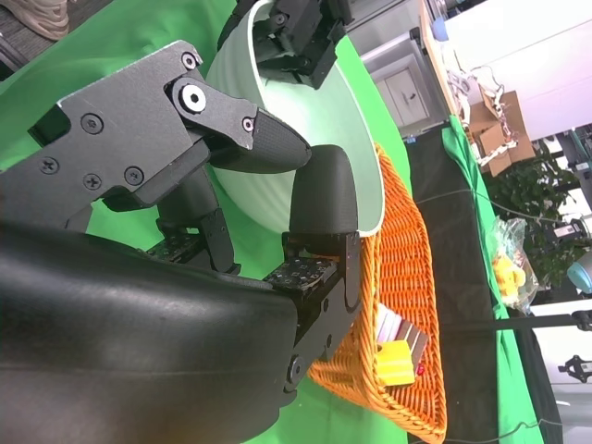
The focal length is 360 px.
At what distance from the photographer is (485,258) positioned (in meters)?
0.93

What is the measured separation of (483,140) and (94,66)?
2268mm

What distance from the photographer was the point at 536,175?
157.59 inches

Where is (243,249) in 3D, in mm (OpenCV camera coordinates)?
(-48, 24, 305)

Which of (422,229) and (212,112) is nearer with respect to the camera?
(212,112)

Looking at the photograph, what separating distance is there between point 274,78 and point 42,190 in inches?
11.17

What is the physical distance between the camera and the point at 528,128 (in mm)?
2402

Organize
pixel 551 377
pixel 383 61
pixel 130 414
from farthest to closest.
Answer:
pixel 383 61 > pixel 551 377 > pixel 130 414

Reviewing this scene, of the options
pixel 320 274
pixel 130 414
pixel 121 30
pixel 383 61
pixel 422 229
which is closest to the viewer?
pixel 130 414

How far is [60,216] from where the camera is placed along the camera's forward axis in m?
0.06

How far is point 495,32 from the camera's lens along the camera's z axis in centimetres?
204.4

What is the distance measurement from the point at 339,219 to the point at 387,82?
2.25m

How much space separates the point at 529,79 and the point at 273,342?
2.69 meters

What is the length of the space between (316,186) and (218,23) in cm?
32.4

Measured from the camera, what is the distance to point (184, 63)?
0.08 m

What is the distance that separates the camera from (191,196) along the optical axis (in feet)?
0.44

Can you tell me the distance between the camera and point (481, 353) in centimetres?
78.9

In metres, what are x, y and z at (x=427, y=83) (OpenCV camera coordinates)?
(0.740, -0.797, 2.071)

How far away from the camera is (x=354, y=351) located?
272mm

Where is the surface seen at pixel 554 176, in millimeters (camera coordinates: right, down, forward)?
(2874, -509, 4015)

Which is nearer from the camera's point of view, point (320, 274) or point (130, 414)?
point (130, 414)

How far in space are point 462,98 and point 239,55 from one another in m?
2.23

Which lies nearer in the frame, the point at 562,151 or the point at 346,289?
the point at 346,289
